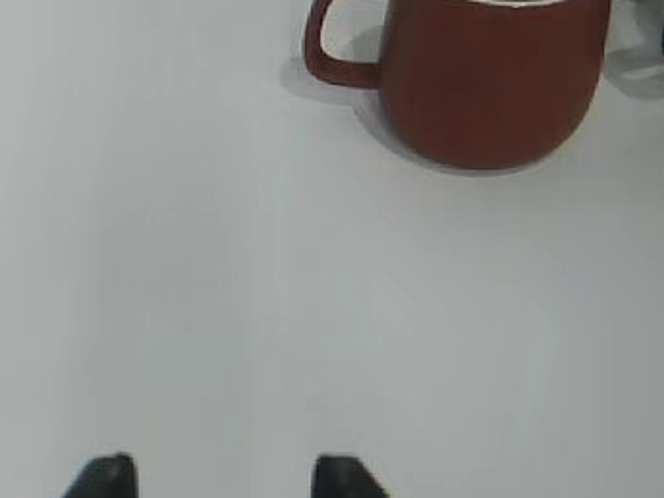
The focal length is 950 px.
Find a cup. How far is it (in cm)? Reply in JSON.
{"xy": [487, 76], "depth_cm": 36.4}
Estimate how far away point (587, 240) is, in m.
0.372
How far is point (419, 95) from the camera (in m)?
0.387
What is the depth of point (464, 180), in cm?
39.9
